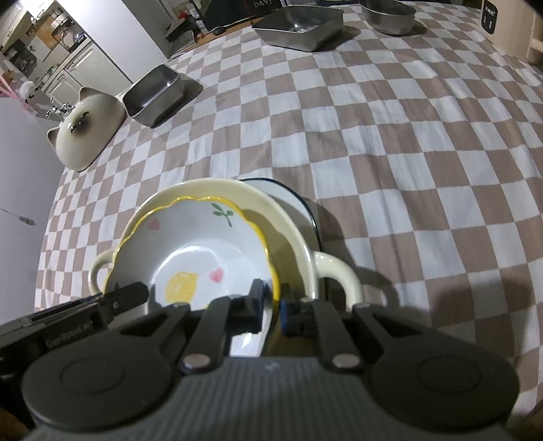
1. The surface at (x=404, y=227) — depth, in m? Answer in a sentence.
The depth of the surface at (x=404, y=227) is 0.187 m.
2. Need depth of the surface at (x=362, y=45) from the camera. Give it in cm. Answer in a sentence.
From the lens, the surface at (x=362, y=45) is about 28.2 cm away.
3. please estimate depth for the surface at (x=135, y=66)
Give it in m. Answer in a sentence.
Looking through the camera, the surface at (x=135, y=66) is about 1.625 m away.
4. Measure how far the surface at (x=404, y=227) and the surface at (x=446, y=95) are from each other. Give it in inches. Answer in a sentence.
The real-world distance between the surface at (x=404, y=227) and the surface at (x=446, y=95) is approximately 7.4 in.
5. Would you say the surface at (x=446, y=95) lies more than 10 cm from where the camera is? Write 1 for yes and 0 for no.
1
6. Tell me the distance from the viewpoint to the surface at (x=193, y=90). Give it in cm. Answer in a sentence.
The camera is separated from the surface at (x=193, y=90) by 36.2 cm.
